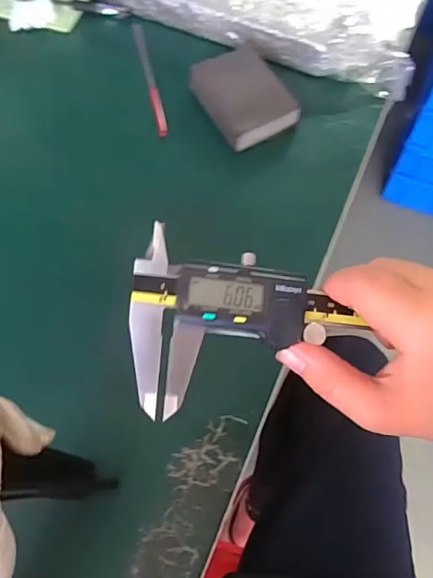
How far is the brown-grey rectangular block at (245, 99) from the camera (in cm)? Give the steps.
Edge pixels: (213, 57), (270, 138)
Actual size ~ 9.6 cm
Size in the image = sqrt((270 - 213)**2 + (138 - 57)**2) = 99 px
Focal length ~ 480 px
Distance from the camera = focal length * actual size / size in the image = 480 * 9.6 / 99 = 46.5 cm
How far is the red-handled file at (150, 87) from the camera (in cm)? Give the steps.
Edge pixels: (136, 23), (164, 138)
Actual size ~ 12.1 cm
Size in the image = sqrt((164 - 136)**2 + (138 - 23)**2) = 118 px
Distance from the camera = focal length * actual size / size in the image = 480 * 12.1 / 118 = 49.2 cm
